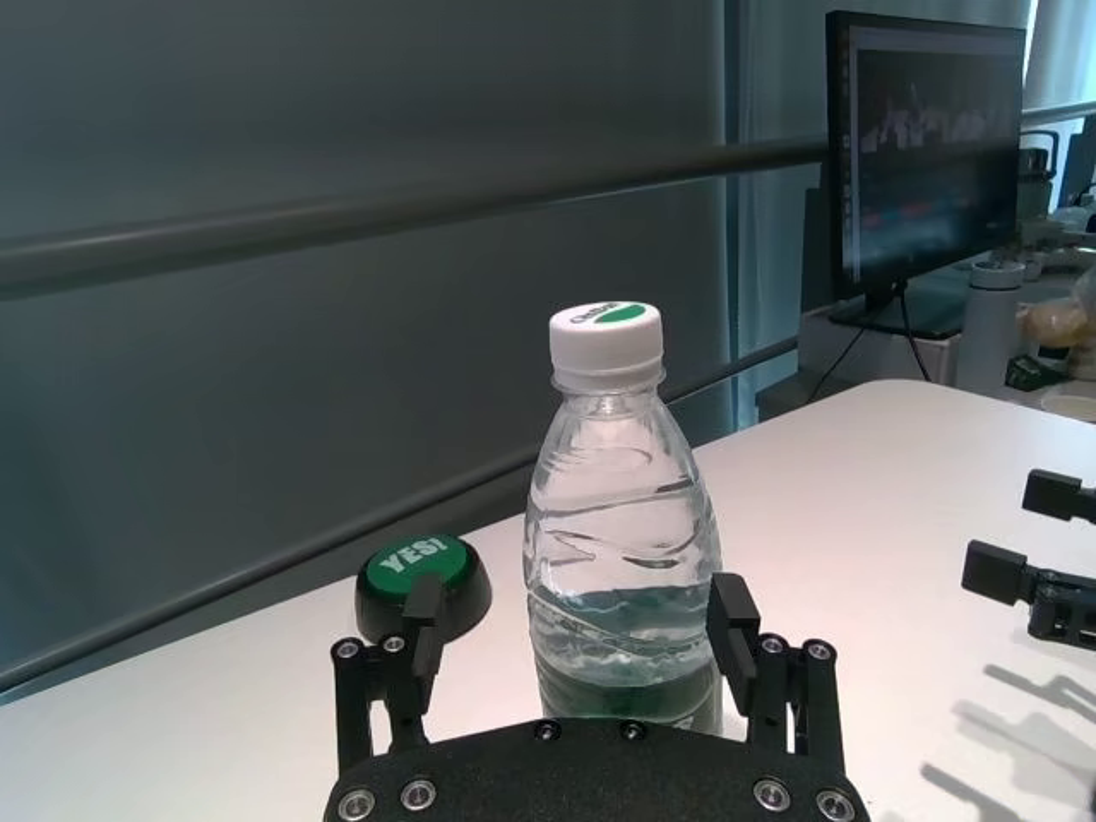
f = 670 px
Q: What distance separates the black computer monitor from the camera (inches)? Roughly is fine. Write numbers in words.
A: Forty inches.
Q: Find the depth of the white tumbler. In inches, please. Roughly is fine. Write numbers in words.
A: Thirty-nine inches.
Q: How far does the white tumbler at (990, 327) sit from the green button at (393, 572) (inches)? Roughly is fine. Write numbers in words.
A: Thirty-nine inches.
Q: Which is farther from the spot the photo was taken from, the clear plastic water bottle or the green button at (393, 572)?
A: The green button.
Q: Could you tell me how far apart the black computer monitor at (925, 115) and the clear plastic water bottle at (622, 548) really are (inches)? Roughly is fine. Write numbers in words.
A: Forty-four inches.
